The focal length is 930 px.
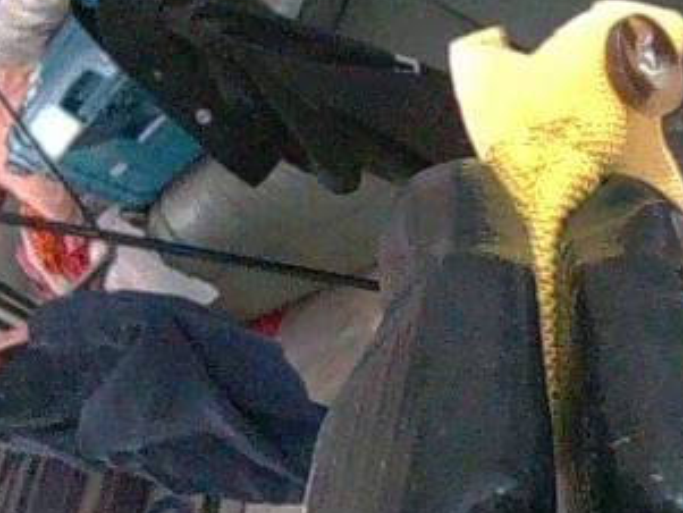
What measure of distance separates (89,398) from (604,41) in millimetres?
628

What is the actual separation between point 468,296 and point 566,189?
0.026m

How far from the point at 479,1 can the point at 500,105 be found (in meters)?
0.973

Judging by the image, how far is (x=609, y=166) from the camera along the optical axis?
0.090m

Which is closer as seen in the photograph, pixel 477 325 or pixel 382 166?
pixel 477 325

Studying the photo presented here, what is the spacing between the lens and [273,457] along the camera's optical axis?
0.730 m

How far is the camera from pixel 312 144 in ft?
2.842

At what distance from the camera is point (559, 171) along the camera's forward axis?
0.297ft

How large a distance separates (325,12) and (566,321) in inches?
41.17

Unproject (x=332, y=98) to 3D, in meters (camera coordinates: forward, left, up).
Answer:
(0.835, 0.008, 0.143)

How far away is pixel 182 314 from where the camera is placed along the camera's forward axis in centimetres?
68.6

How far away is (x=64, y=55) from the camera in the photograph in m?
1.337

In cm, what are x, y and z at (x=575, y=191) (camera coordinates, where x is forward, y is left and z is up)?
(8.9, -2.3, 0.6)

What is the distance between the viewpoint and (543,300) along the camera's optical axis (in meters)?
0.082

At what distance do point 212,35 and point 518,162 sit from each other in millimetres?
759

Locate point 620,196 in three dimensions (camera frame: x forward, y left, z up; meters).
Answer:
(0.085, -0.027, 0.006)

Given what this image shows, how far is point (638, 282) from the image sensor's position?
6.9cm

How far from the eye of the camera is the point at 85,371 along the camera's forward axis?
677 mm

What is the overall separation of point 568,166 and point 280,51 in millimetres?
773
